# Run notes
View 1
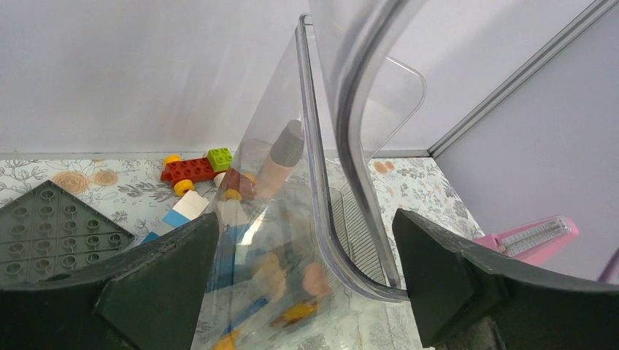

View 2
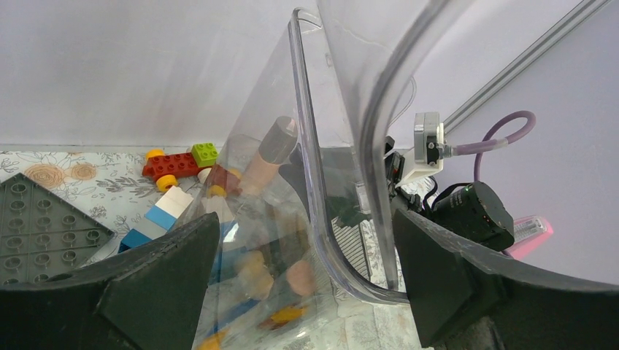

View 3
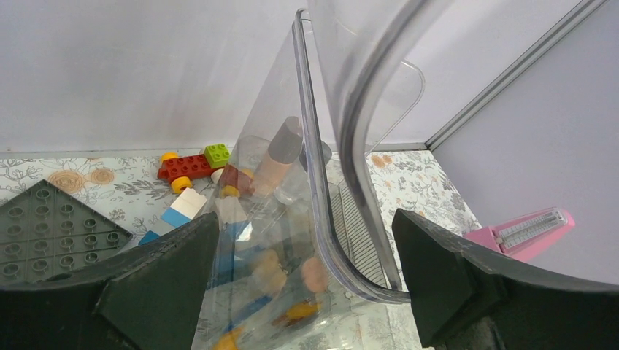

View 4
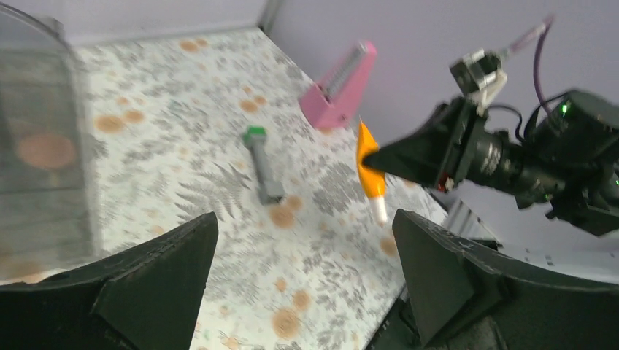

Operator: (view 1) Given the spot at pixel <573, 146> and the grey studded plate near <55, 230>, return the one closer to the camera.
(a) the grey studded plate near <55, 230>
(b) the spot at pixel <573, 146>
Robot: a
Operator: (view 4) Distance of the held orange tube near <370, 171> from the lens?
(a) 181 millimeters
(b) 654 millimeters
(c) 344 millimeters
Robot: c
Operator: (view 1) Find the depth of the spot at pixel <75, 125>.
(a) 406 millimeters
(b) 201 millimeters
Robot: a
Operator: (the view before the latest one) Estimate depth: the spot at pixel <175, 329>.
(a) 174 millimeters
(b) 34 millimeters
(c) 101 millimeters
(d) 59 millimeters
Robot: c
